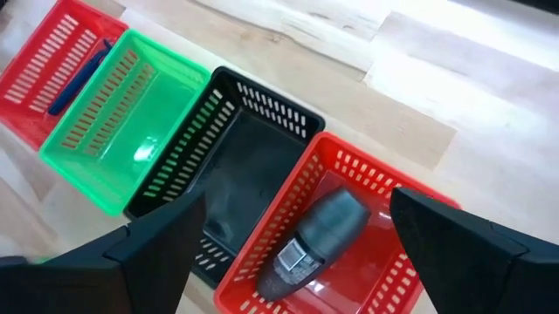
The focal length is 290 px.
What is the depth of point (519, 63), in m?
0.263
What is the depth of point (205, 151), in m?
0.290
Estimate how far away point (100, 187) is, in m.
0.262
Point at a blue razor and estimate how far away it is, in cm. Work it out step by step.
Location: (80, 76)
Endpoints: (51, 114), (110, 44)
Size in the image = √((110 − 51)² + (114 − 44)²) = 92 px
Actual size ≈ 11.2 cm
Distance from the camera = focal length × actual size / size in the image = 290 × 11.2 / 92 = 35.3 cm
